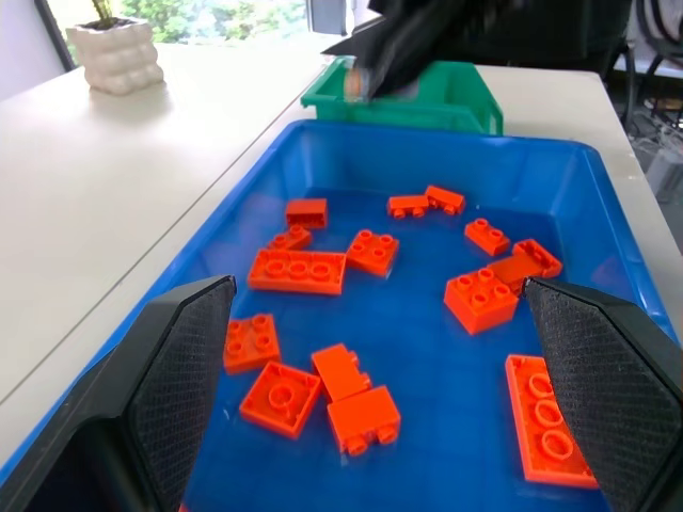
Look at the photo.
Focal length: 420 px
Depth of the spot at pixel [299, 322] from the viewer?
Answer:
Seen from the camera, the spot at pixel [299, 322] lies at a depth of 25.1 cm.
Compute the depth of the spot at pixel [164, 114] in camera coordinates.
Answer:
The range from the camera to the spot at pixel [164, 114] is 52.7 cm.
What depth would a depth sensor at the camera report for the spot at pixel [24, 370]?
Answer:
The photo places the spot at pixel [24, 370] at a depth of 24.0 cm.
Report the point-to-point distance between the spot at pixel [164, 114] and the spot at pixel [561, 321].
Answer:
The real-world distance between the spot at pixel [164, 114] and the spot at pixel [561, 321] is approximately 55.2 cm.
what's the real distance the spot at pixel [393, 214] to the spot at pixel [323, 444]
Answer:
The straight-line distance between the spot at pixel [393, 214] and the spot at pixel [323, 444] is 18.7 cm.
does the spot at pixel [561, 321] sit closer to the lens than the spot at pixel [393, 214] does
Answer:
yes
